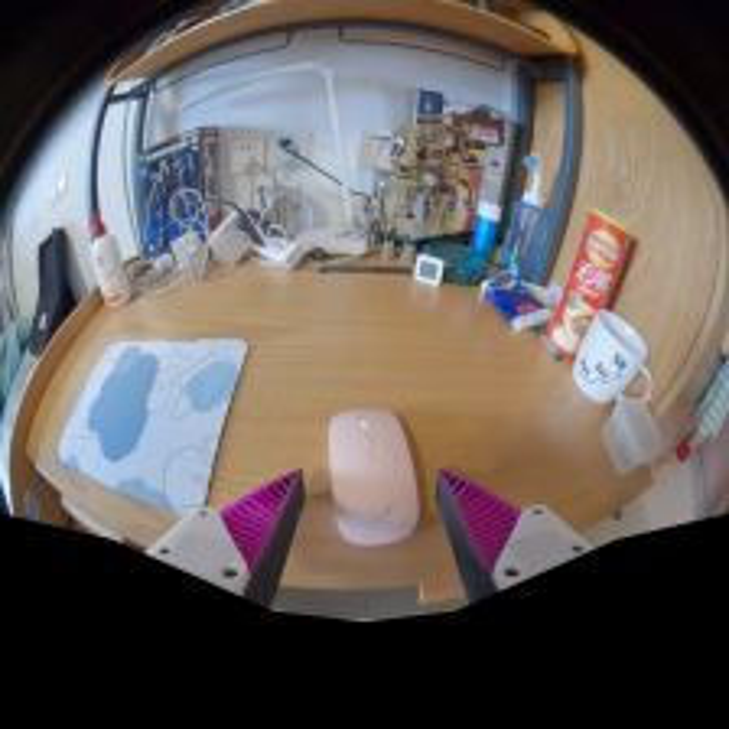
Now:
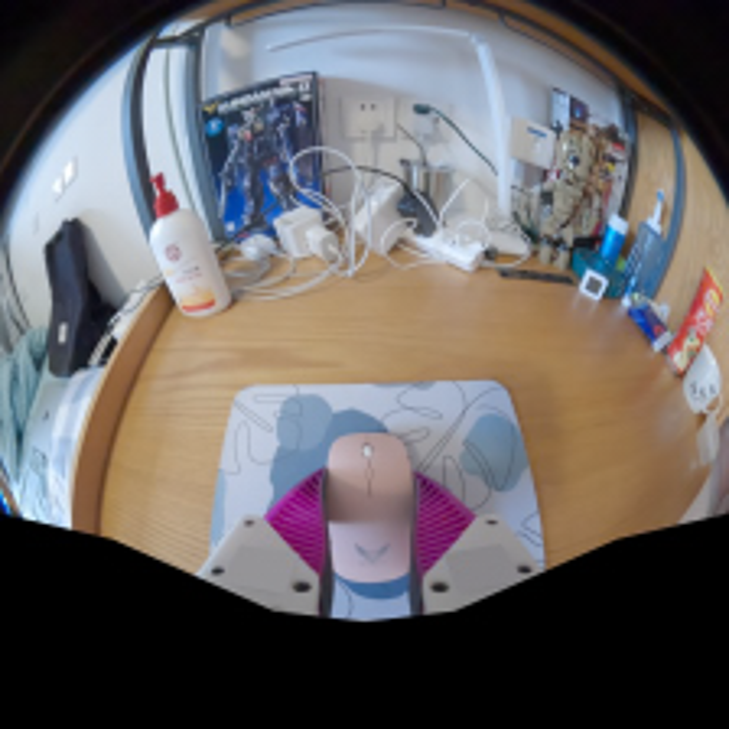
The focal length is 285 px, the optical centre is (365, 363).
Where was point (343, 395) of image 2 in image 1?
[150, 345]
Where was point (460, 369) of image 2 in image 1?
[225, 332]
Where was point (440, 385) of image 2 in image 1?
[203, 341]
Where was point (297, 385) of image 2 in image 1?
[135, 341]
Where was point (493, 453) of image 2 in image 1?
[207, 385]
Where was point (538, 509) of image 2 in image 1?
[220, 435]
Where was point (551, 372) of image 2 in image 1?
[307, 336]
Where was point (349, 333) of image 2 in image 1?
[176, 313]
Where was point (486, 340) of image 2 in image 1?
[260, 314]
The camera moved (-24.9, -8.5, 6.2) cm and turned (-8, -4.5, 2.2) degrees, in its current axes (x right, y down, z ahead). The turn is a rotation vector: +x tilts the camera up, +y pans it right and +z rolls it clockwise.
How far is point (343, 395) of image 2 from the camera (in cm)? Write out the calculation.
Match in image 1: (150, 345)
Lens distortion: too large to triangulate
Depth ≈ 25.8 cm
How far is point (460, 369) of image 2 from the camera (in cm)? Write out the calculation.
Match in image 1: (225, 332)
Lens distortion: too large to triangulate
Depth ≈ 27.2 cm
